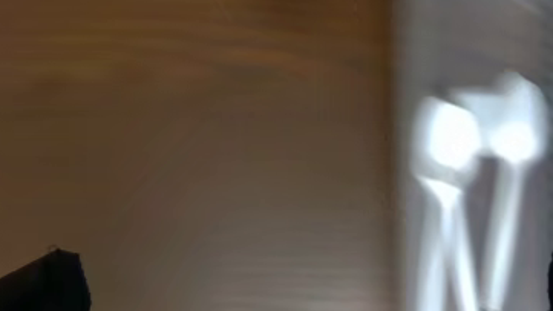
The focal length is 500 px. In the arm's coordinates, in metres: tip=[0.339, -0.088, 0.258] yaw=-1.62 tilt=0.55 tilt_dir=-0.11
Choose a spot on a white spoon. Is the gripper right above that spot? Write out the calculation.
White spoon: at (446, 124)
Where the gripper would land: (296, 185)
Error right in the image: about 0.111 m
Error up in the image: about 0.046 m
Image right, in the arm's axes = (cos(yaw), sin(yaw)) = (cos(-1.62), sin(-1.62)) = (-0.049, -0.999)
Image up, in the arm's axes = (-sin(yaw), cos(yaw)) = (0.999, -0.049)
Move = error right * image right + error up * image up = 0.111 * (-0.049, -0.999) + 0.046 * (0.999, -0.049) = (0.041, -0.113) m
New position = tip + move = (0.339, -0.088) + (0.041, -0.113) = (0.380, -0.201) m
Length of the move = sqrt(0.041^2 + (-0.113)^2) = 0.120 m
Lined up (within 0.02 m)? 0.120 >= 0.02, so no
